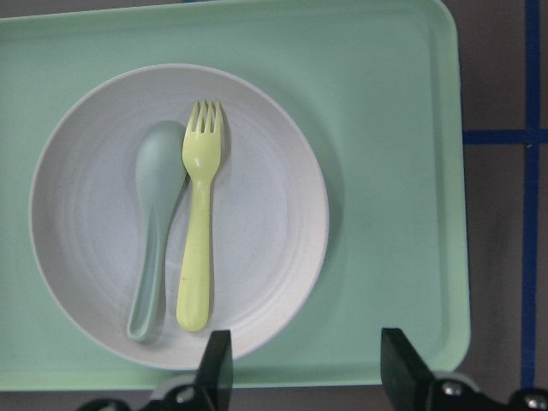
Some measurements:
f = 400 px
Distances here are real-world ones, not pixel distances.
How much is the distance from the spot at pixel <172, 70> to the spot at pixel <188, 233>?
0.109 metres

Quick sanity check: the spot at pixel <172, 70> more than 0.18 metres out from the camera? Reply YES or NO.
YES

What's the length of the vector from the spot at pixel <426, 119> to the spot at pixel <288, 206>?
0.114 metres

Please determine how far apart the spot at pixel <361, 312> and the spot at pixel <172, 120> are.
0.190 metres

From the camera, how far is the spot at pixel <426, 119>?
0.276 metres

